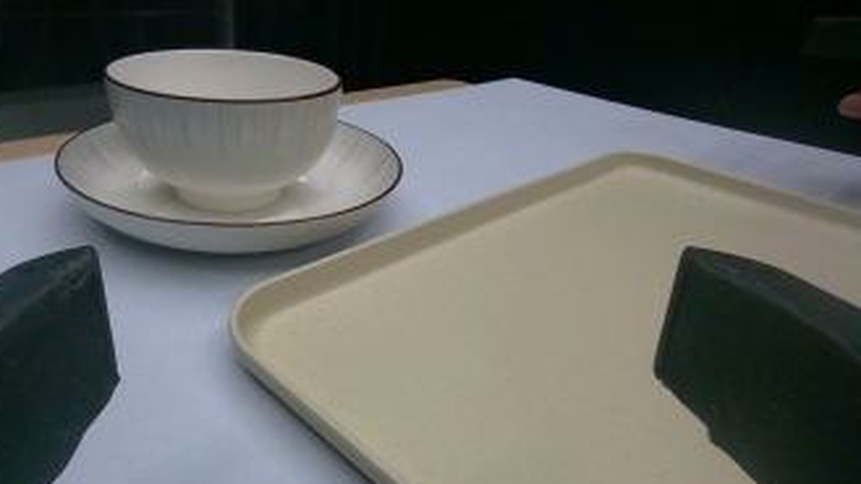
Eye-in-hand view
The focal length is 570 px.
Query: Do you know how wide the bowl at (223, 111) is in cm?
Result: 9.9 centimeters
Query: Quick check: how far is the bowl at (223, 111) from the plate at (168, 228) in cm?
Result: 5.5 centimeters
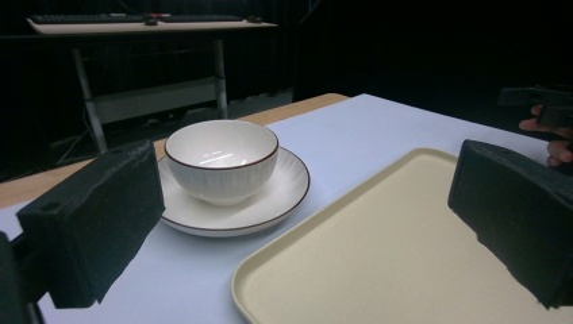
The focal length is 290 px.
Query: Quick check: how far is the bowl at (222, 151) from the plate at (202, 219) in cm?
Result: 9.3 centimeters
